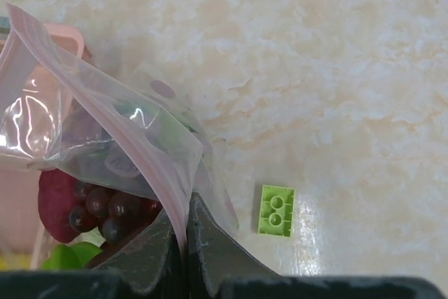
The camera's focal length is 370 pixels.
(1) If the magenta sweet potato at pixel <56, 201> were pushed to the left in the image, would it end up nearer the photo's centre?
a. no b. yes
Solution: a. no
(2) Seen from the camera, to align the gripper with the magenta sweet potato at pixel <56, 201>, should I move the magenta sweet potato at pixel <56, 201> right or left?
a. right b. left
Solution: a. right
